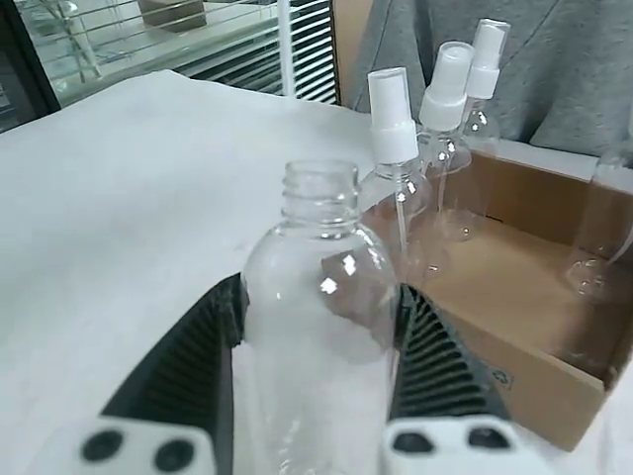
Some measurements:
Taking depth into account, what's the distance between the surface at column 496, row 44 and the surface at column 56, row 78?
The distance is about 64 centimeters.
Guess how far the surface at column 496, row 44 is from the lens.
The depth is 25 centimeters.
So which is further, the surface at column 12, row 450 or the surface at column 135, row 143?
The surface at column 135, row 143 is deeper.
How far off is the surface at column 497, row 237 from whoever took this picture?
About 34 centimeters.
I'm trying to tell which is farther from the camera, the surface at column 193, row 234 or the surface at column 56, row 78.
The surface at column 56, row 78 sits farther back.
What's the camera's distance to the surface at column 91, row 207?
Estimated at 45 centimeters.
